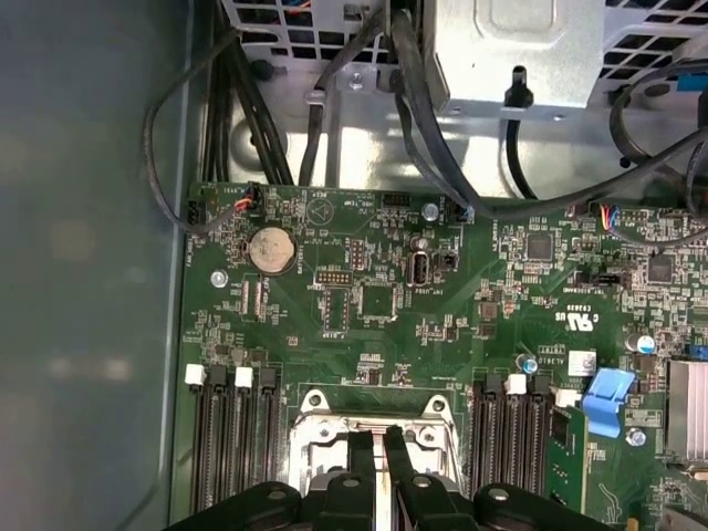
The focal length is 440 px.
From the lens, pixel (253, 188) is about 18.4 centimetres away.
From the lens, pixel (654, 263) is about 20.4 centimetres away.
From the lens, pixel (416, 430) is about 19.3 centimetres away.
